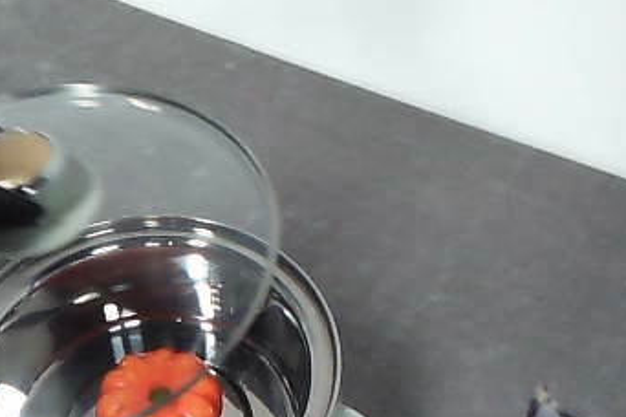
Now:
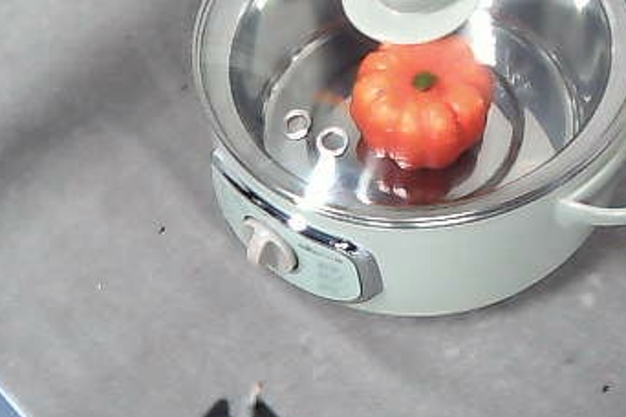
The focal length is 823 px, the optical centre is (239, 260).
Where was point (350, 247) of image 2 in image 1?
out of view
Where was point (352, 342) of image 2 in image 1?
out of view
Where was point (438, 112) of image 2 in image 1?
out of view
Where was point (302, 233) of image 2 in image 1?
out of view
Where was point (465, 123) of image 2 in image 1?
out of view
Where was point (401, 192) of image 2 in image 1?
out of view
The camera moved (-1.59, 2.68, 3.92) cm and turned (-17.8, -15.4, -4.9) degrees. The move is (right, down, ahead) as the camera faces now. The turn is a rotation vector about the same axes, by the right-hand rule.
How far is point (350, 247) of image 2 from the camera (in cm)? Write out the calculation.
Match in image 1: out of view, so can't triangulate
Estimated depth ≈ 42.2 cm
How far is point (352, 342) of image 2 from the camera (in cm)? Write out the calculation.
Match in image 1: out of view, so can't triangulate
Estimated depth ≈ 51.9 cm
